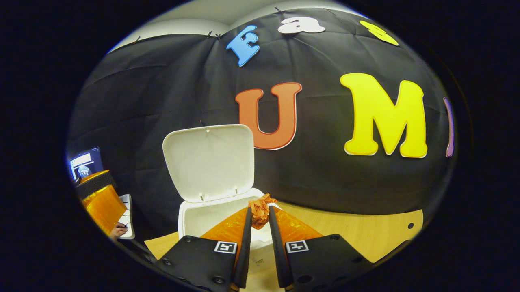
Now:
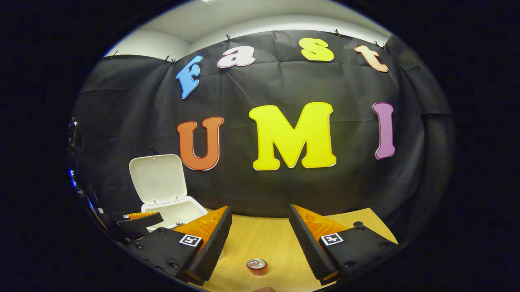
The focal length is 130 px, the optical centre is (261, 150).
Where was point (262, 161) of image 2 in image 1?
[357, 142]
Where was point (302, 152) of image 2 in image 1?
[401, 136]
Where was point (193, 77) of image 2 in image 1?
[250, 44]
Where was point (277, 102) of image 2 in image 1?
[371, 72]
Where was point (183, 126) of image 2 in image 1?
[243, 95]
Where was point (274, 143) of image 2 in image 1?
[374, 120]
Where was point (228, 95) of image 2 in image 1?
[305, 58]
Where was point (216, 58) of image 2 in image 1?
[274, 27]
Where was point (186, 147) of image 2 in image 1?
[249, 119]
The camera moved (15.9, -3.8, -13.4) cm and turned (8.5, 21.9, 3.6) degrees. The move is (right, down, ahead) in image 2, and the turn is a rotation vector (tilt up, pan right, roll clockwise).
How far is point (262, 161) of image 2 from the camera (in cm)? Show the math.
Same point in image 1: (357, 142)
Lens distortion: too large to triangulate
Depth ≈ 56.6 cm
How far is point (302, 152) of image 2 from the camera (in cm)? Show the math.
Same point in image 1: (401, 136)
Lens distortion: too large to triangulate
Depth ≈ 51.8 cm
